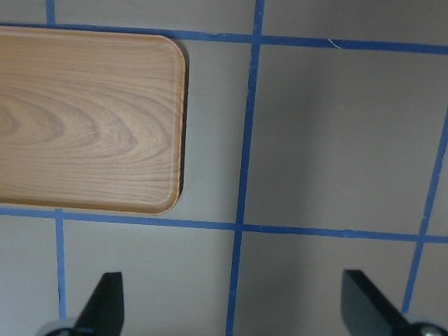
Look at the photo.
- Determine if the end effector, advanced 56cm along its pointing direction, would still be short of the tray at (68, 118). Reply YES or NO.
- NO
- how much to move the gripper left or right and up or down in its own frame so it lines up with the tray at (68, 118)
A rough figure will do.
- left 18cm, up 7cm
